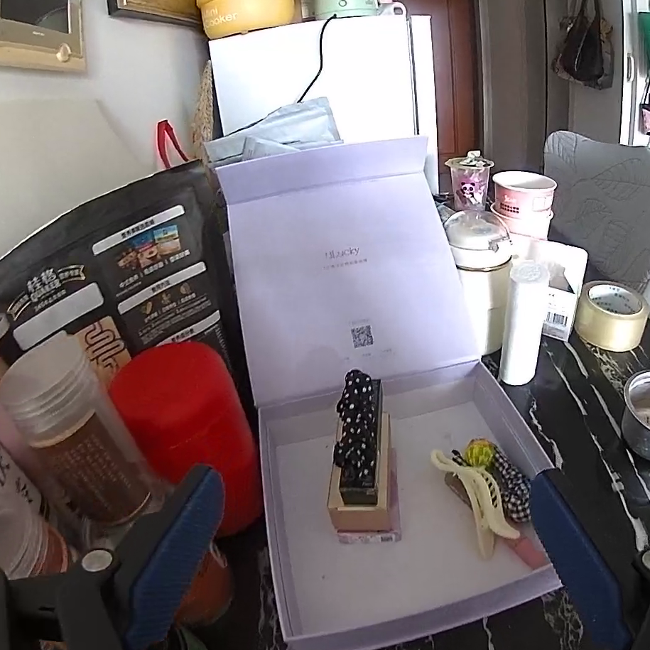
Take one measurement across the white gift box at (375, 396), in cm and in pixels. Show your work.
Actual span ~ 22.9 cm
Opposite edges: (259, 412), (495, 380)
Span in the image = sqrt((495 - 259)**2 + (412 - 380)**2) = 238 px
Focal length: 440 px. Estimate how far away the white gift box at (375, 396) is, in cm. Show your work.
Distance from the camera = focal length * actual span / span in the image = 440 * 22.9 / 238 = 42.3 cm
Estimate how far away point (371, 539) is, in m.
0.332
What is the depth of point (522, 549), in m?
0.307
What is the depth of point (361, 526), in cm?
32.1
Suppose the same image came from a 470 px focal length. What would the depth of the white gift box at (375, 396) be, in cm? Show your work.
Distance from the camera = focal length * actual span / span in the image = 470 * 22.9 / 238 = 45.2 cm
